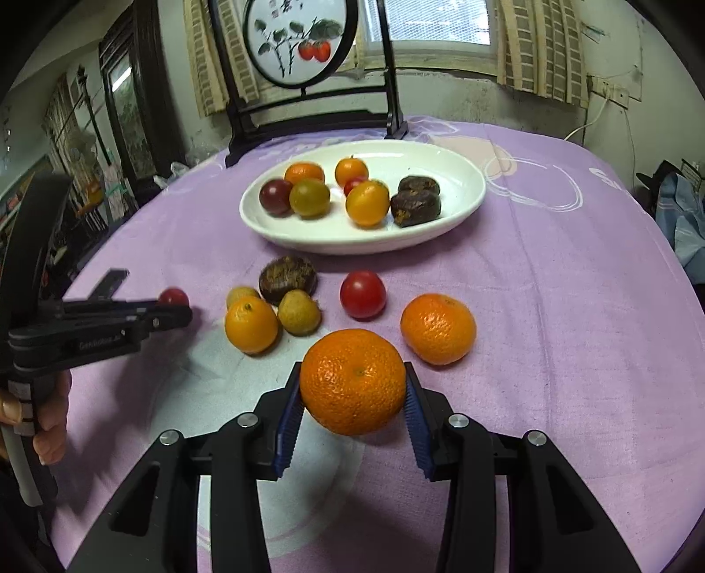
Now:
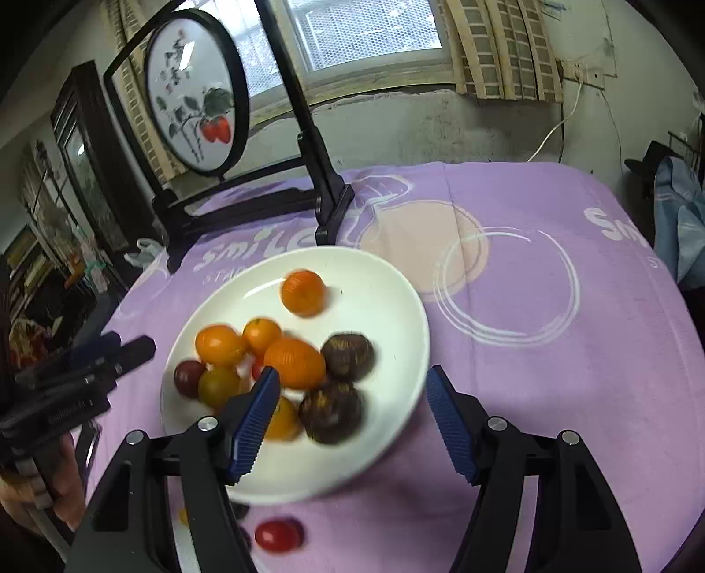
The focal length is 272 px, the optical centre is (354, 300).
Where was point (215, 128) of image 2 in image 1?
[315, 50]
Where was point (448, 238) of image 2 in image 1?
[487, 155]
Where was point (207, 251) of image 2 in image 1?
[269, 151]
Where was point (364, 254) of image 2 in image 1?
[431, 146]
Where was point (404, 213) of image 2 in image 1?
[453, 140]
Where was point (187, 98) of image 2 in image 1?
[294, 23]
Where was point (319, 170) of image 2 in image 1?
[393, 98]
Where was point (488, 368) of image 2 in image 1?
[523, 213]
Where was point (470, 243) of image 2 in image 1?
[504, 161]
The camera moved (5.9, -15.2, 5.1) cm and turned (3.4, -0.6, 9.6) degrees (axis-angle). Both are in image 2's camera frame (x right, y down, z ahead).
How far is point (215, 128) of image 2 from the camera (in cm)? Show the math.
In image 1: (315, 50)
Lens distortion: too large to triangulate
Depth by eye ≈ 27.9 cm
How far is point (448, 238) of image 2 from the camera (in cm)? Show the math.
In image 1: (487, 155)
Lens distortion: too large to triangulate
Depth by eye ≈ 27.6 cm
